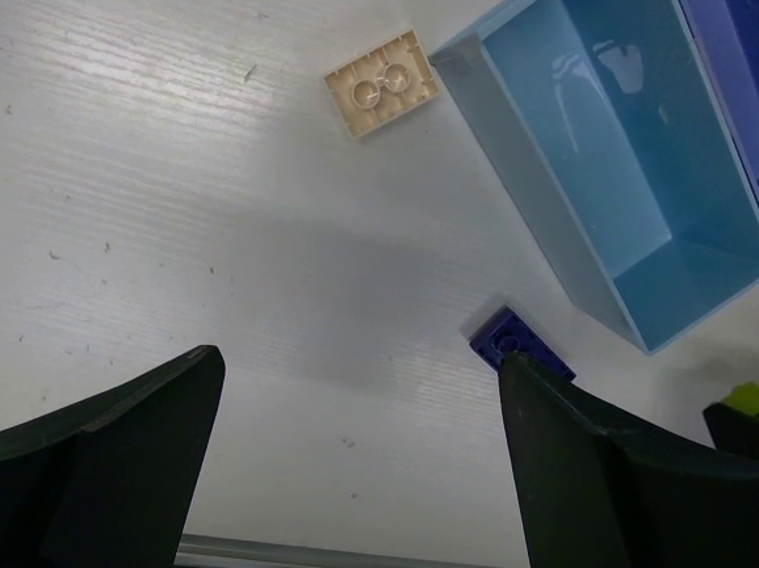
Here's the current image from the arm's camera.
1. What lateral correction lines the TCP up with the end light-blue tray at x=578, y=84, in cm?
Close to 10.9 centimetres right.
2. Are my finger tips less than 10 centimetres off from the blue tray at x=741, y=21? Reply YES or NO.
NO
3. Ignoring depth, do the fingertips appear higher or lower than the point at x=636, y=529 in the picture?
The fingertips are higher in the picture.
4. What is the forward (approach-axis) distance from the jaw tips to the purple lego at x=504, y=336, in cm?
Around 9.1 centimetres to go.
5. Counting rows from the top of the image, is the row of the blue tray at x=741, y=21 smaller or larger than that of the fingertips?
The row number is smaller for the blue tray at x=741, y=21.
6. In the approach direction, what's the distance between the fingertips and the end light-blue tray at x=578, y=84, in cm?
About 17.2 centimetres.
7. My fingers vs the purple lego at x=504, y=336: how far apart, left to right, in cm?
About 7.9 centimetres right, I think.
